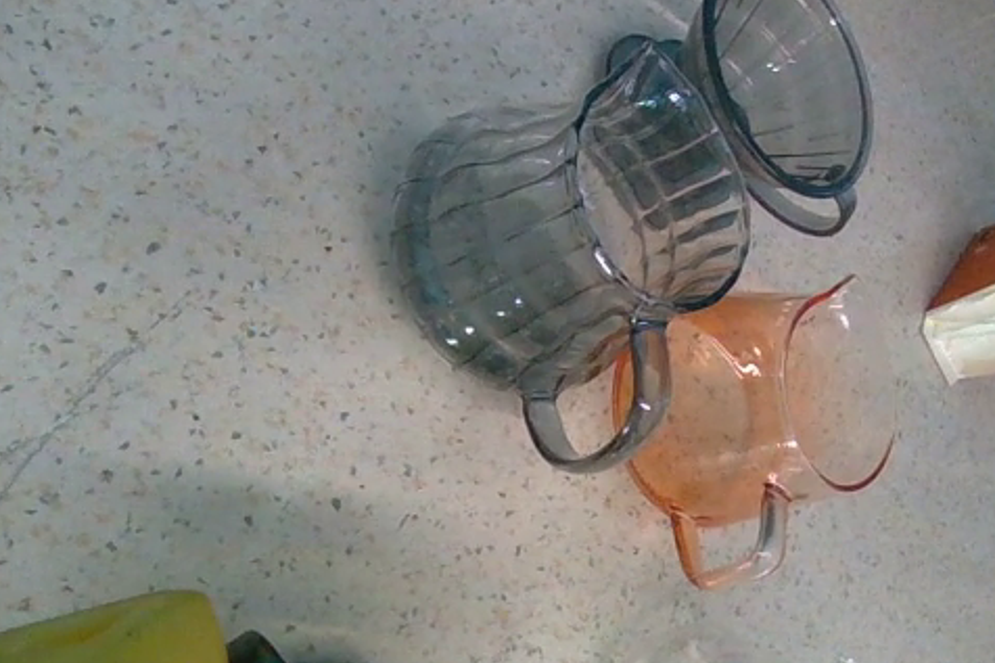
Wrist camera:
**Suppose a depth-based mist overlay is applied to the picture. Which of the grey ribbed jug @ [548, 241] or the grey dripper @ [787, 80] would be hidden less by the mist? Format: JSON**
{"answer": "the grey ribbed jug"}

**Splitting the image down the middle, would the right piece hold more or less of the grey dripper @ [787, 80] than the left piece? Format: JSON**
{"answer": "more"}

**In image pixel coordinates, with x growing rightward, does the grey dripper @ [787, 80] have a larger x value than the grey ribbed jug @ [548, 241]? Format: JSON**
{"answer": "yes"}

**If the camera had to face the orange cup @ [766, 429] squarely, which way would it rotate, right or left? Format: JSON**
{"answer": "right"}

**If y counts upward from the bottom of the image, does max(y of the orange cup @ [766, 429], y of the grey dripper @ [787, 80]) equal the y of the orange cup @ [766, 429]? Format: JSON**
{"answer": "no"}

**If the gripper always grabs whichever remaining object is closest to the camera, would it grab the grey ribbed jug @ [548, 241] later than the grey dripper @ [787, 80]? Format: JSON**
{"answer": "no"}

